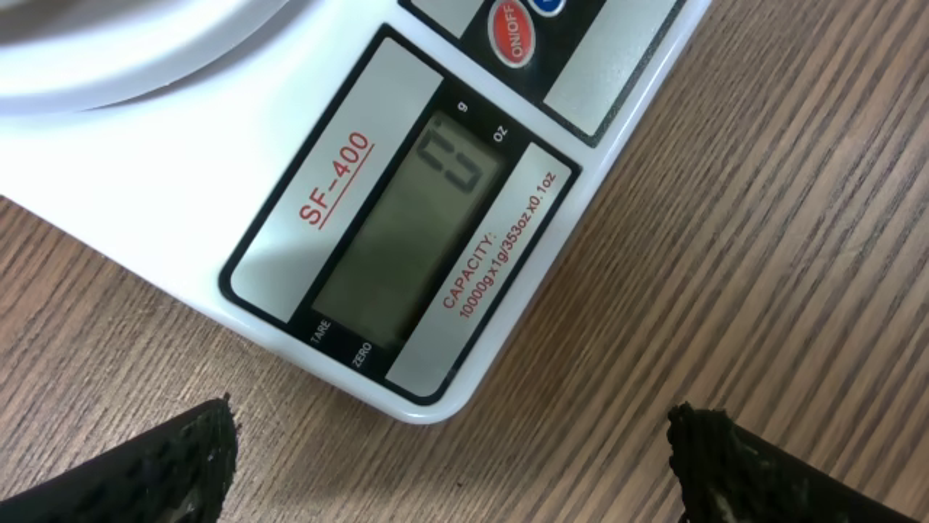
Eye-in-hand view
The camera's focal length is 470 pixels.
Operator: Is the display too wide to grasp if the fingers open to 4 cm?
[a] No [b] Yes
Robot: [a] No
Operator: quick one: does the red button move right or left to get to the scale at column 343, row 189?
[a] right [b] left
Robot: [b] left
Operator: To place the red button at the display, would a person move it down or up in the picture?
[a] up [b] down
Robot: [b] down
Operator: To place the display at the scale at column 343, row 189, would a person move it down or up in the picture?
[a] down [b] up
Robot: [b] up
